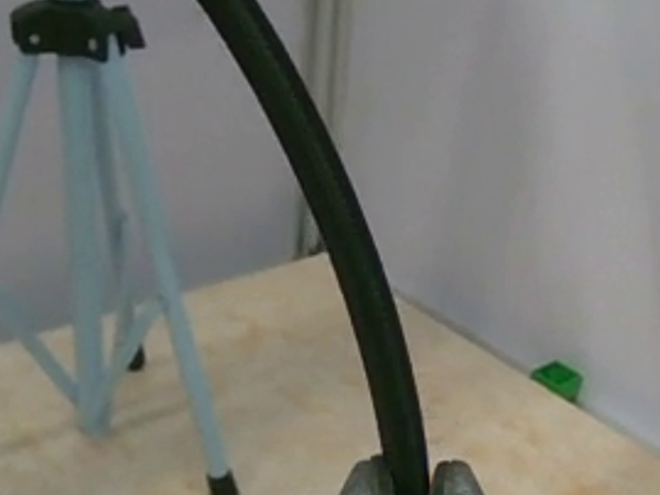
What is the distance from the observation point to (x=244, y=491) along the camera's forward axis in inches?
29.09

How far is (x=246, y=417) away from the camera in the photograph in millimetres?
817

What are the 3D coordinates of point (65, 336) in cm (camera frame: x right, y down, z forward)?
(-21.8, 7.7, 91.2)

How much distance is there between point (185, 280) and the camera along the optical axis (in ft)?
3.459

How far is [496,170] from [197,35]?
0.289 meters

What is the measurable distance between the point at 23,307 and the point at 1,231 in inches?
3.02

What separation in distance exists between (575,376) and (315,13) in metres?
0.418

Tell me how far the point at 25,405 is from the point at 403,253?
0.397m

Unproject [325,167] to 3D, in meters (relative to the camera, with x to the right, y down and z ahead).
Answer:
(0.000, -0.009, 0.131)

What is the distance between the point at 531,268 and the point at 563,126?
0.435 ft

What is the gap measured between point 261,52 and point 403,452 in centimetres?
5.2

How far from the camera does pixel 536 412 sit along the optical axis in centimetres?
84.5

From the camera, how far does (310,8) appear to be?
1.027 m

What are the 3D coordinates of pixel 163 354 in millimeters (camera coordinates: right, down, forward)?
(-134, 89, 891)

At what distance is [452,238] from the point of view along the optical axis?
3.243ft

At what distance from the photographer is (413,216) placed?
3.362 ft

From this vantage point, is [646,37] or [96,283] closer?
[96,283]

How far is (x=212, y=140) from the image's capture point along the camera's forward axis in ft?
3.342

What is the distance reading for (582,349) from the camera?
889mm
